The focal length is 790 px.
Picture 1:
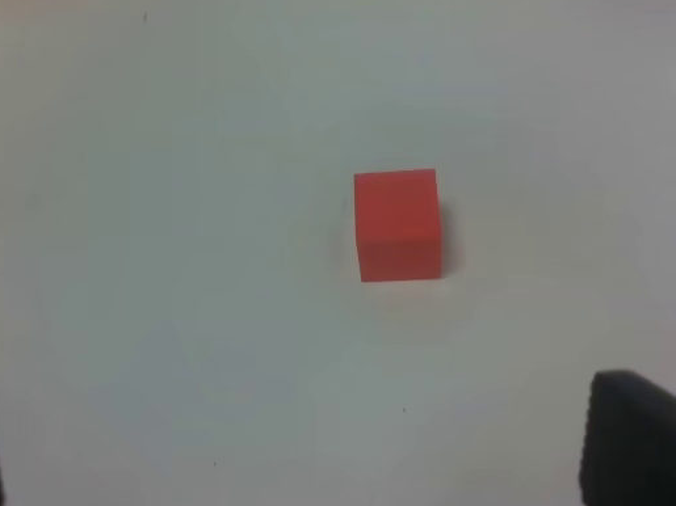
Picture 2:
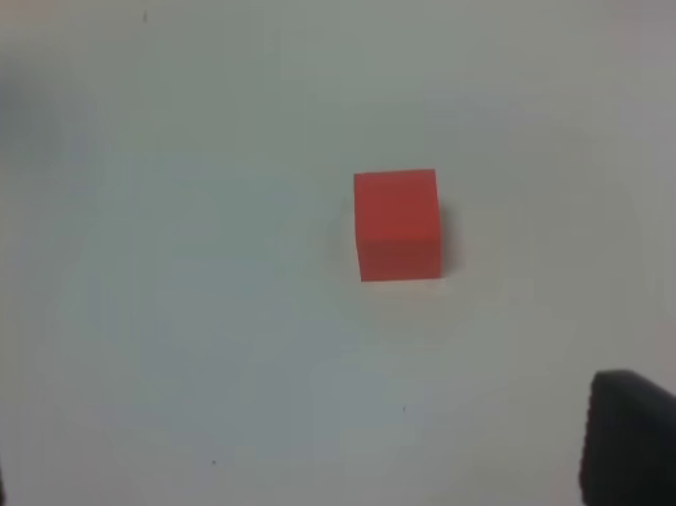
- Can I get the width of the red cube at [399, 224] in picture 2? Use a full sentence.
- A grasp on the red cube at [399, 224] in picture 2 requires a jaw opening of about 3.6 cm.
